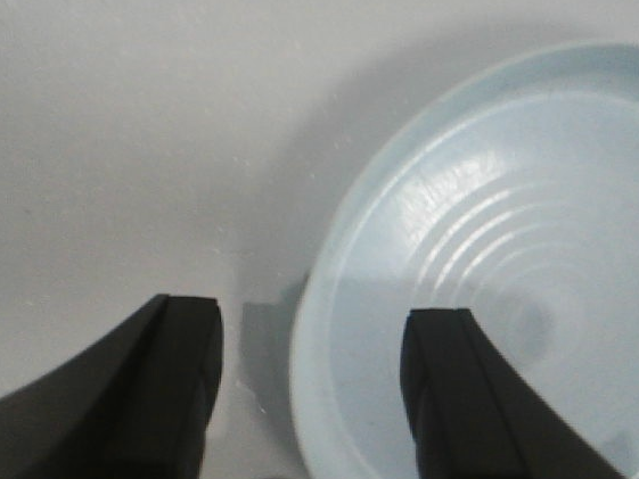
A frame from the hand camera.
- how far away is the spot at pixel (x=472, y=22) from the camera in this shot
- 15.7 cm
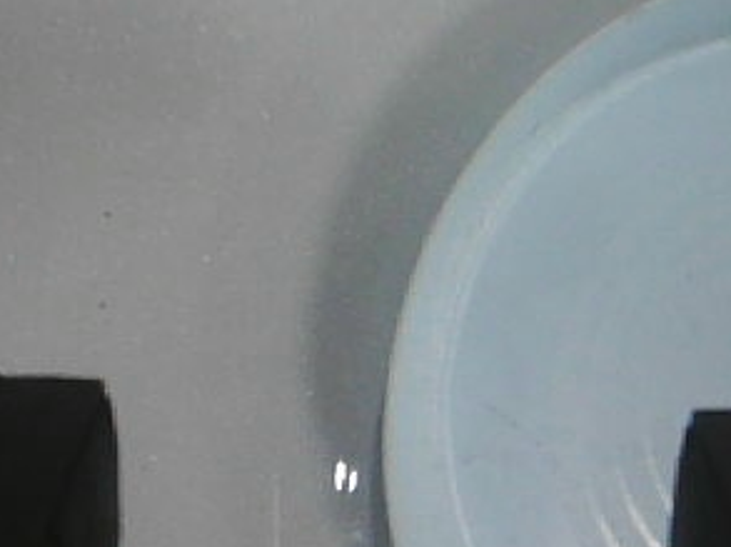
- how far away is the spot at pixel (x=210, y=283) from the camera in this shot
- 23.9 cm
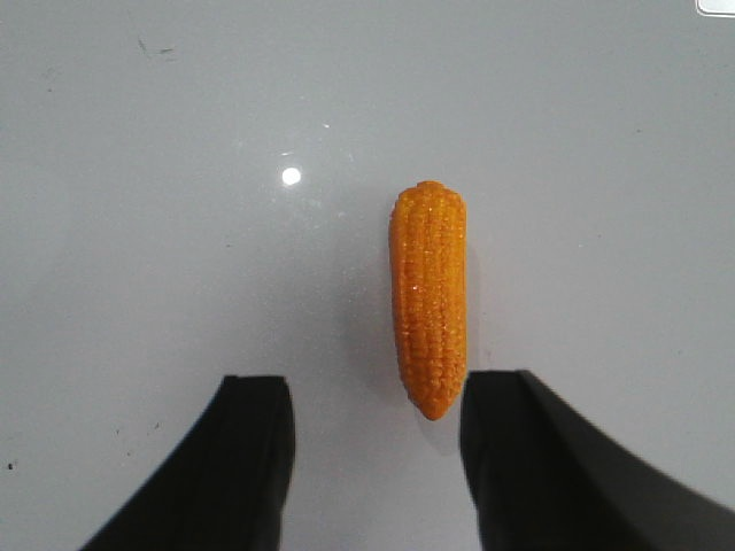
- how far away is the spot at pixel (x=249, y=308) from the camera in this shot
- 35.8 cm
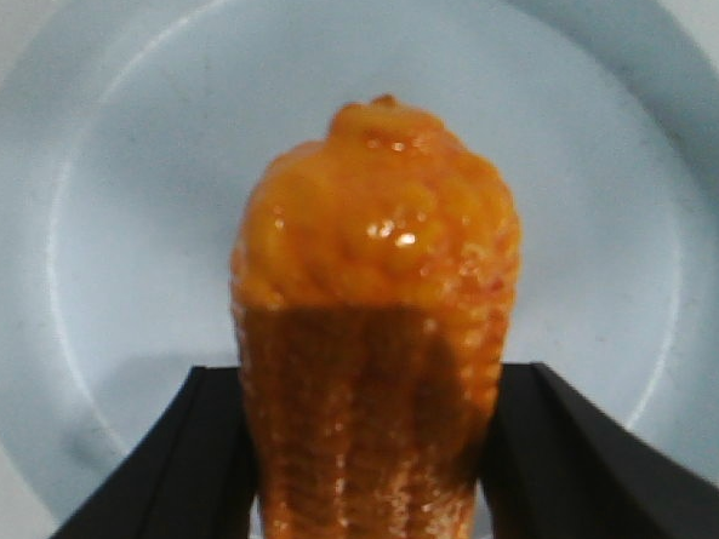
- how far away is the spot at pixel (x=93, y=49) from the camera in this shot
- 13.6 cm
